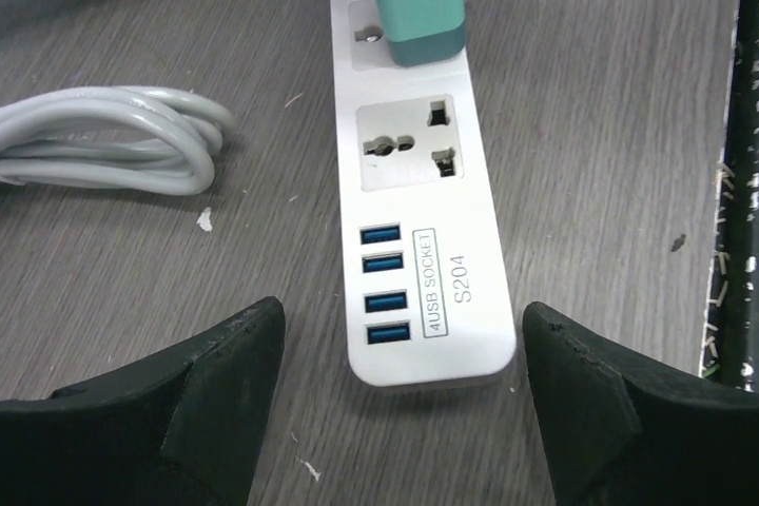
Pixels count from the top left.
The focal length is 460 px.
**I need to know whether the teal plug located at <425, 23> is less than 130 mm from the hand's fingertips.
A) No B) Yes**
B

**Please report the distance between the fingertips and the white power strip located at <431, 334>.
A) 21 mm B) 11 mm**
A

